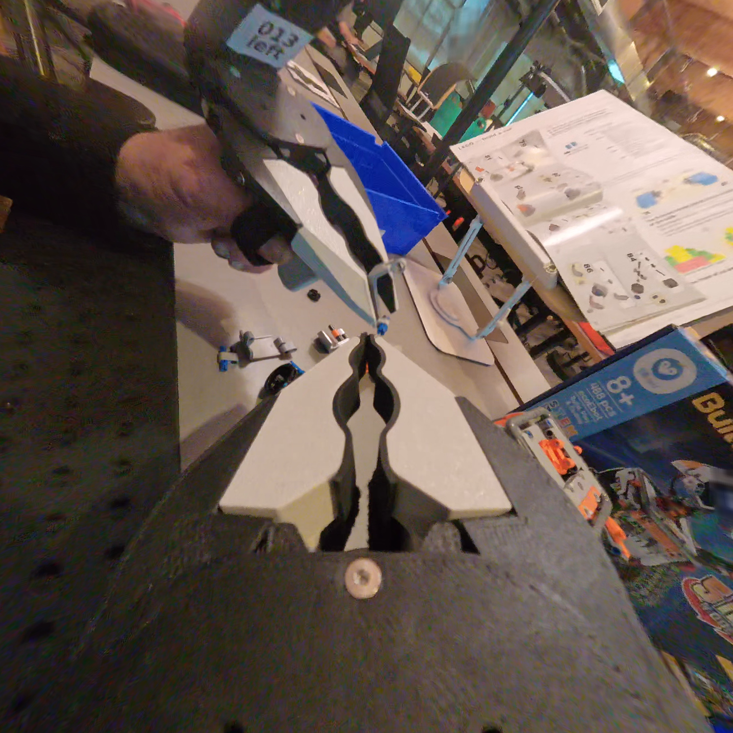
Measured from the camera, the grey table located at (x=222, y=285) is 12 in away.
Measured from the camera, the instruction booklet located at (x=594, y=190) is 17 in away.
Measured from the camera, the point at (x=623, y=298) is 14 in away.
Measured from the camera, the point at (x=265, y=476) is 3 in away.
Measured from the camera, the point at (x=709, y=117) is 183 in away.
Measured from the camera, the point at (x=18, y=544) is 5 in away.
